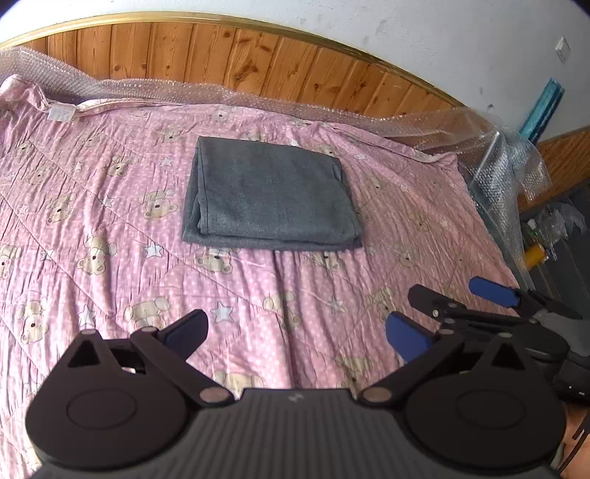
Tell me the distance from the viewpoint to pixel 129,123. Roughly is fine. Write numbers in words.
forty-four centimetres

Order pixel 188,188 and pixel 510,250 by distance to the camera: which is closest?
pixel 188,188

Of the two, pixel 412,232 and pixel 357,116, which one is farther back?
pixel 357,116

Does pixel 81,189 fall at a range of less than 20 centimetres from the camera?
no

